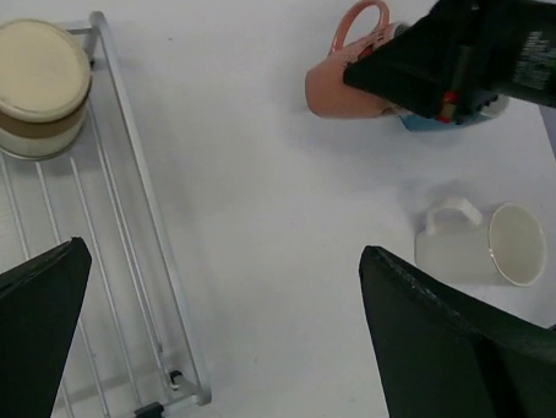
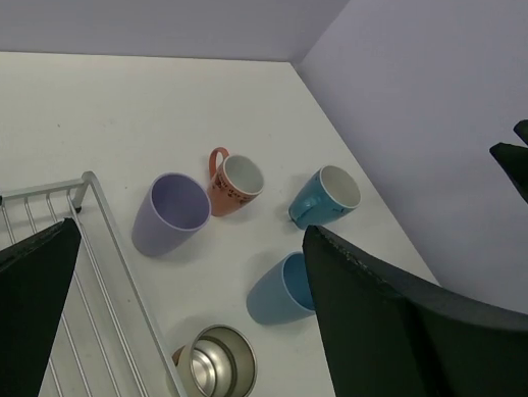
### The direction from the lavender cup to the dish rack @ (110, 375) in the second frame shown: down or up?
down

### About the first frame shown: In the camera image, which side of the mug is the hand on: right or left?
left

